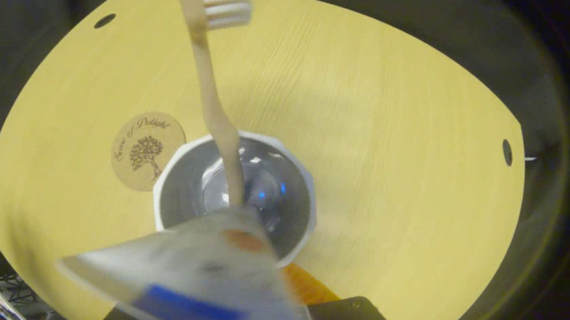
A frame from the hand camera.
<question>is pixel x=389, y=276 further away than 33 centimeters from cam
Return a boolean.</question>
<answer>false</answer>
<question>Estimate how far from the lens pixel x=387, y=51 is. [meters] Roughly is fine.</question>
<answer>0.27 meters</answer>
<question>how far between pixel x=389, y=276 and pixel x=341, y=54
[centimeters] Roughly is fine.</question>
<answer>31 centimeters</answer>
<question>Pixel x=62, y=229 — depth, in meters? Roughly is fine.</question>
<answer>0.15 meters</answer>
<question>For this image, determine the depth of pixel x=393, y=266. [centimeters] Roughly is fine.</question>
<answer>19 centimeters</answer>
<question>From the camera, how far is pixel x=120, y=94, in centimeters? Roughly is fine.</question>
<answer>21 centimeters</answer>
